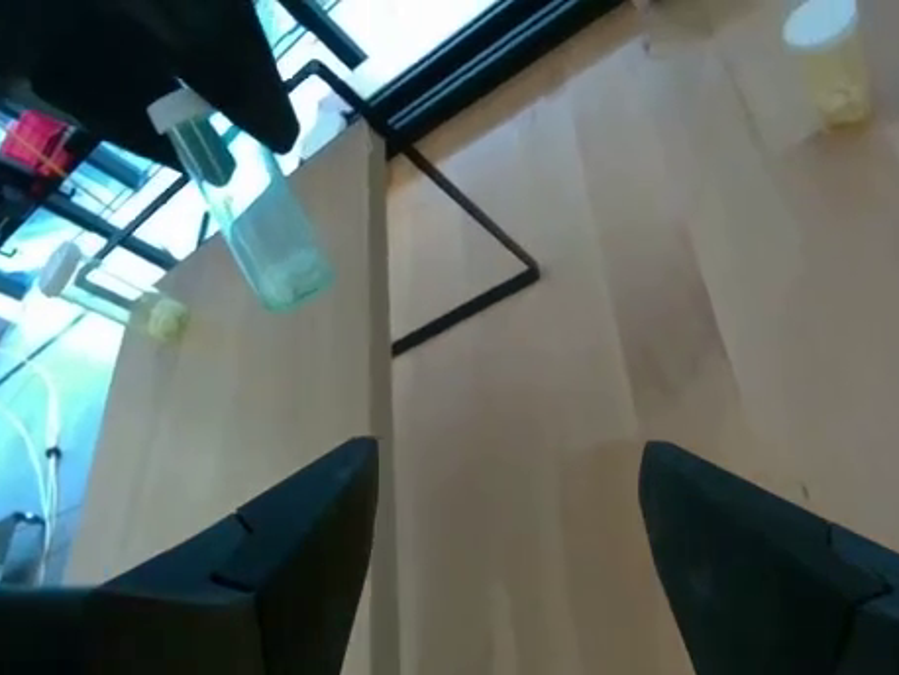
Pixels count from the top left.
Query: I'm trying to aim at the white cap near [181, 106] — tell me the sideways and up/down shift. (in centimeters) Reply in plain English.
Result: The move is 8.2 cm to the left and 6.1 cm up.
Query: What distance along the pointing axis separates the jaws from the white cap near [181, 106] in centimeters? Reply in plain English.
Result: Approx. 8.0 cm.
